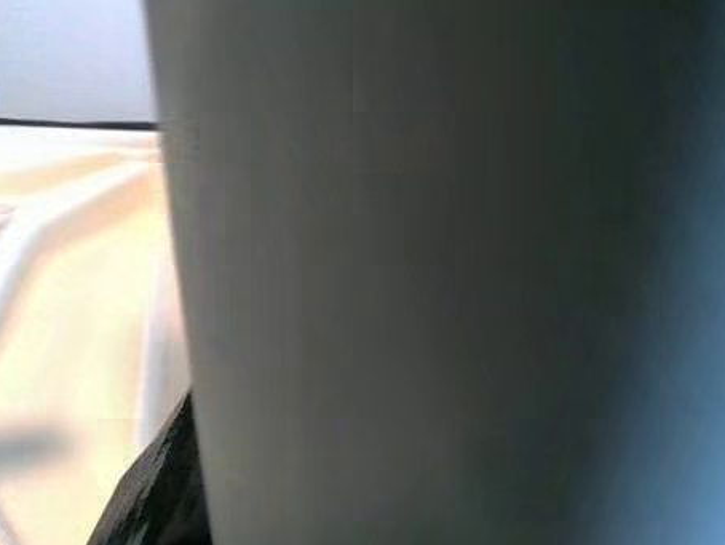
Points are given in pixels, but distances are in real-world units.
Question: What is the direct line distance between the spot at pixel (647,539) and the spot at pixel (163,486)? Round it.
Answer: about 5 cm

Question: Distance of the spot at pixel (591,171) from the lens? Round it.
Answer: about 4 cm

Question: How far apart, point to point, are the spot at pixel (591,171) and the spot at pixel (332,79)? Round it.
Answer: about 2 cm

Question: How far from the camera would you say the spot at pixel (682,424) is? Round it.
Answer: about 5 cm

Question: What is the distance between the camera and the spot at pixel (332,79)? Round it.
Answer: about 4 cm

Question: Please report the distance between the lens and the spot at pixel (647,539). Round it.
Answer: about 6 cm

Question: What's the range from the camera to the spot at pixel (163,486)? Round it.
Answer: about 6 cm

